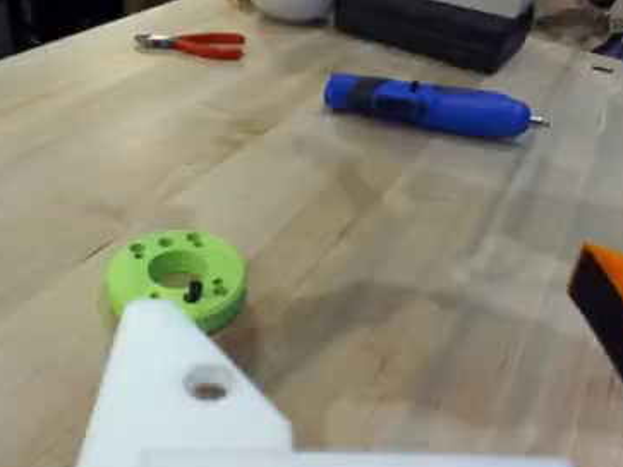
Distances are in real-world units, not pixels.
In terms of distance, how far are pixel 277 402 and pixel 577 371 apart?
0.190 m

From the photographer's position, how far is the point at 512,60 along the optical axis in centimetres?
84.2

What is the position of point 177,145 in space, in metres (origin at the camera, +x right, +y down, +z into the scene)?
(-0.123, -0.081, 0.566)

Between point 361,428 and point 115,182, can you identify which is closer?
point 361,428

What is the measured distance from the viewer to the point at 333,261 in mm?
454

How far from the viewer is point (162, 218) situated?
0.474 m

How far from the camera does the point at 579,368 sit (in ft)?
1.304

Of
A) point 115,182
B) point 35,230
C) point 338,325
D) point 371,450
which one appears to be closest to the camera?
point 371,450

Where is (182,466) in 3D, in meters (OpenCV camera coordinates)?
(-0.021, 0.038, 0.101)

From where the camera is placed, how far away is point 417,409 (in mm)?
356

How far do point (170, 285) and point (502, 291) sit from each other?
0.760ft

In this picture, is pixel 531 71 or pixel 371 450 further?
pixel 531 71

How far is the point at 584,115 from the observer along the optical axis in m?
0.716

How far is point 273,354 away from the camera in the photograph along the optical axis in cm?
37.6

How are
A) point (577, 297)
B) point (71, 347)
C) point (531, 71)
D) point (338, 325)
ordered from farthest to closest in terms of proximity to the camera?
1. point (531, 71)
2. point (338, 325)
3. point (71, 347)
4. point (577, 297)

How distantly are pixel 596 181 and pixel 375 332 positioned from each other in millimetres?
319

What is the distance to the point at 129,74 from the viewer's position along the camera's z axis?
681 mm

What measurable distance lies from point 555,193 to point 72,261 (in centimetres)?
41.3

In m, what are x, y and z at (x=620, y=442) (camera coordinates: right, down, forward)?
(0.172, 0.116, 0.356)

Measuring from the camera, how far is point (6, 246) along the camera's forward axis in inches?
16.84

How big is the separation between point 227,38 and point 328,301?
18.44 inches

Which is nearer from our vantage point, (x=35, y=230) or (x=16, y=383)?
(x=16, y=383)

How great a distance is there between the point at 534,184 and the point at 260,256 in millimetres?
278
